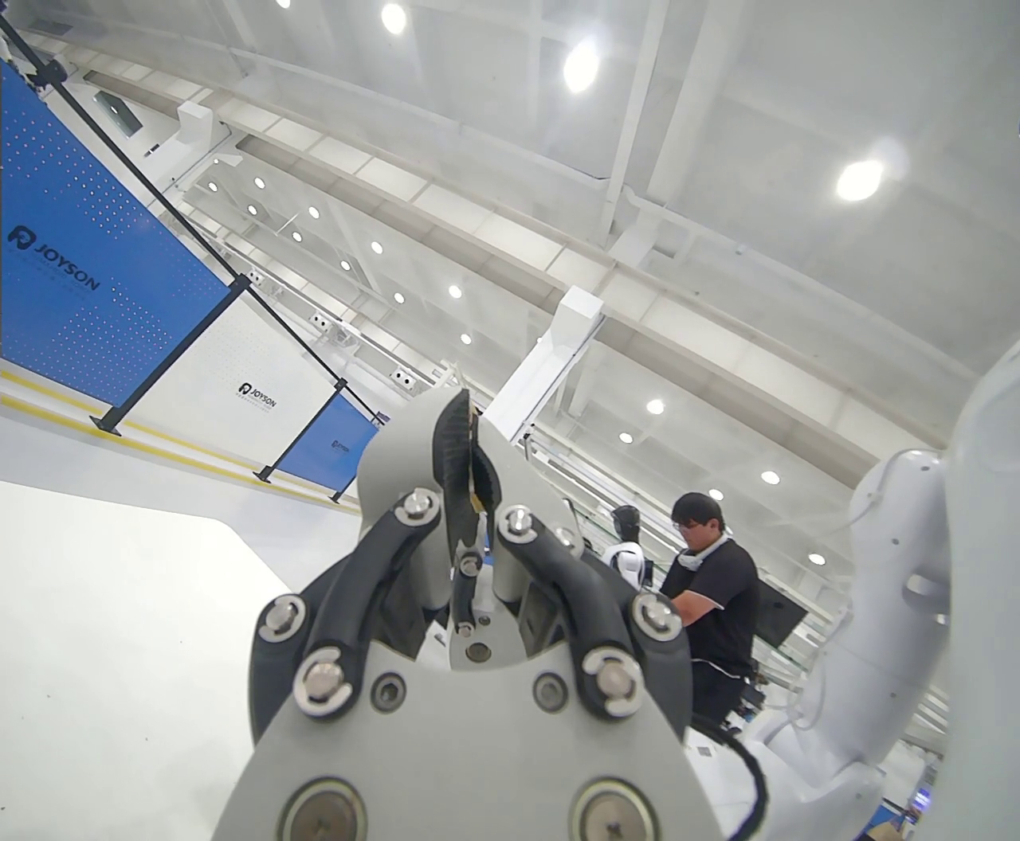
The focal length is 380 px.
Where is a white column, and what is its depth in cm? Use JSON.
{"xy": [568, 337], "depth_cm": 693.7}
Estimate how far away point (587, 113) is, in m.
5.822
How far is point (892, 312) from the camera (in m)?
5.683
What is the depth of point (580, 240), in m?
7.393
